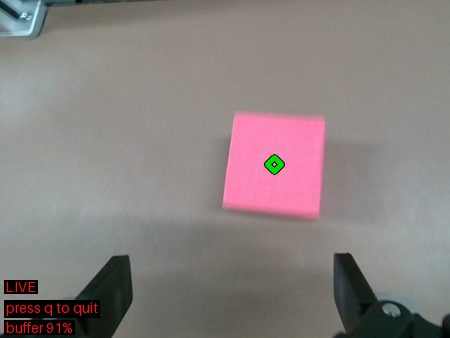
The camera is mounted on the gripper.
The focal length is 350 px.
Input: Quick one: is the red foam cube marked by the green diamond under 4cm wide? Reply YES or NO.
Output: NO
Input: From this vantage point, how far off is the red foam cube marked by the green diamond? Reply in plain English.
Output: The distance from the camera to the red foam cube marked by the green diamond is 21.4cm.
